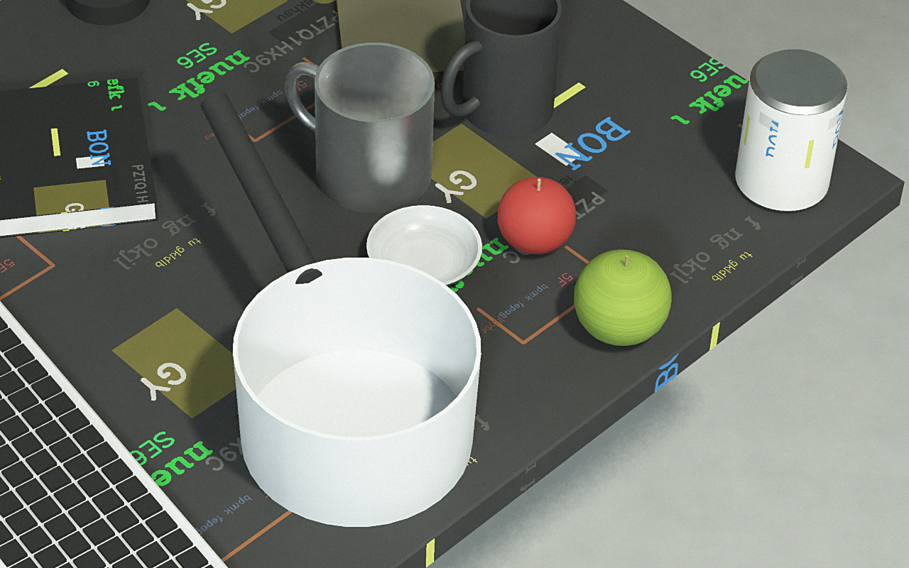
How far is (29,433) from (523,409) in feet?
1.15

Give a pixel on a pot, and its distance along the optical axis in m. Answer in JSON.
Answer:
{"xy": [347, 370], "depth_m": 1.842}

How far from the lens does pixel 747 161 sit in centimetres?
195.9

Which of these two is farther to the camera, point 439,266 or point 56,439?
point 439,266

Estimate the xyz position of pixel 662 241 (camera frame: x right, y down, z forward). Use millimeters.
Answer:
(160, -33, 1950)

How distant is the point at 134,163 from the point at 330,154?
15.6cm

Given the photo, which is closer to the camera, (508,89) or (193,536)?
(193,536)

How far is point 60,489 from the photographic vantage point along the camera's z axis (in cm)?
174.5

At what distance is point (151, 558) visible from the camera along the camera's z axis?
1.70 meters

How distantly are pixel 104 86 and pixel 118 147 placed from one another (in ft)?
0.24

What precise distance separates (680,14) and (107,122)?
4.119 ft

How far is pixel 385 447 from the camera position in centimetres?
168.7

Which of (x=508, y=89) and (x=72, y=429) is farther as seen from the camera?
(x=508, y=89)

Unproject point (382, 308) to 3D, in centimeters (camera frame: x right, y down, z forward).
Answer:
(-5.2, 1.8, 182.4)

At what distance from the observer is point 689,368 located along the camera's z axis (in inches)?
106.29

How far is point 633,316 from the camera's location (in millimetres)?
1829

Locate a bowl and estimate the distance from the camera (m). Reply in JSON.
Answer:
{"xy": [427, 241], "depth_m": 1.936}

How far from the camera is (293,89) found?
1.98 m

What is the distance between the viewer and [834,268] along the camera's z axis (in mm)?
2811
